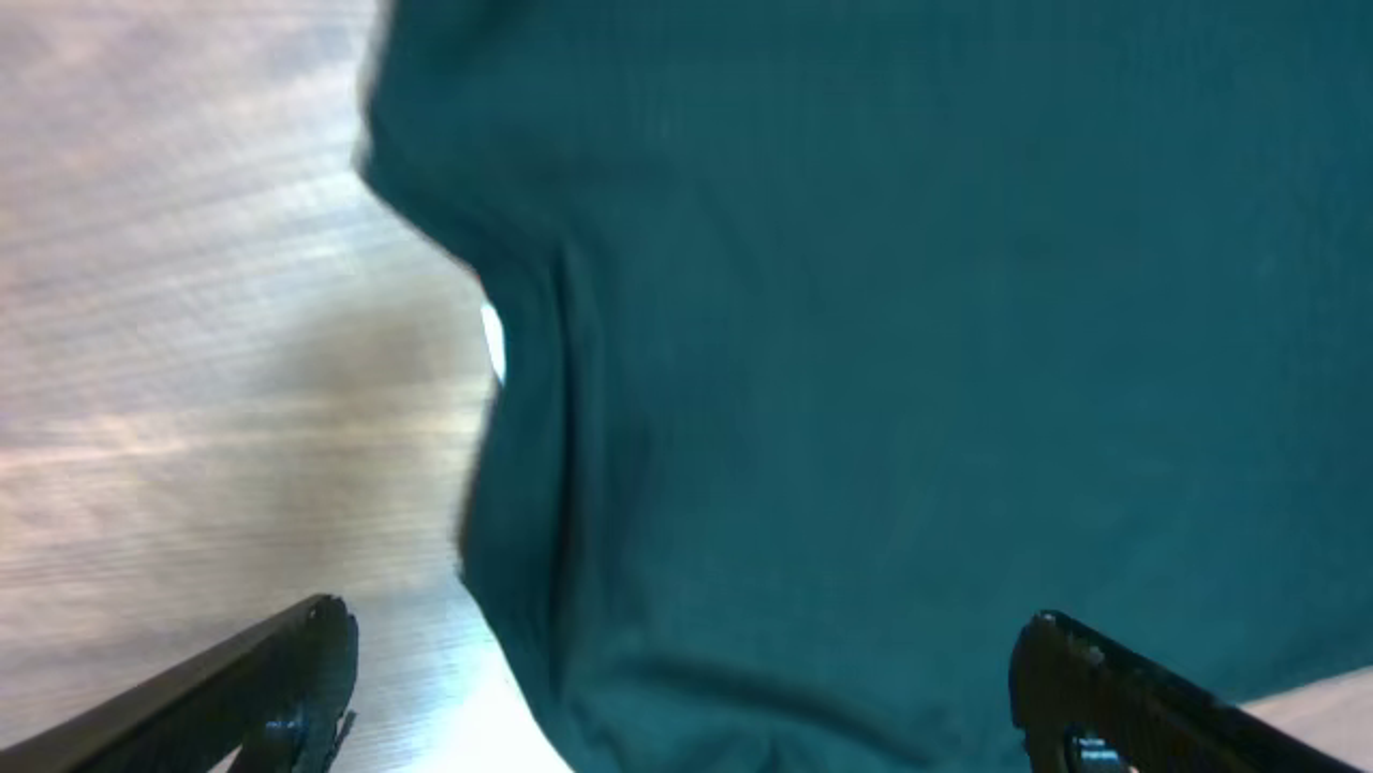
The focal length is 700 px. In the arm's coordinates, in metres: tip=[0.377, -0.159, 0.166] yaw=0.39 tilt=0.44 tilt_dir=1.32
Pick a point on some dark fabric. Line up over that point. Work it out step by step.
Dark fabric: at (917, 254)
Spot straight below the gripper: (560, 426)
Offset right in the picture ≈ 0.150 m
Offset up in the picture ≈ 0.069 m
Picture right, in the arm's axes = (cos(yaw), sin(yaw)) = (cos(0.39), sin(0.39)) = (0.925, 0.380)
Picture up, in the arm's axes = (-sin(yaw), cos(yaw)) = (-0.380, 0.925)
Move = offset right · picture right + offset up · picture up = 0.150 · (0.925, 0.380) + 0.069 · (-0.380, 0.925) = (0.113, 0.121) m
New position = tip + move = (0.377, -0.159) + (0.113, 0.121) = (0.490, -0.038) m
Distance to move = √(0.113² + 0.121²) = 0.166 m
Lined up already (within 0.02 m)? 0.166 ≥ 0.02, so no
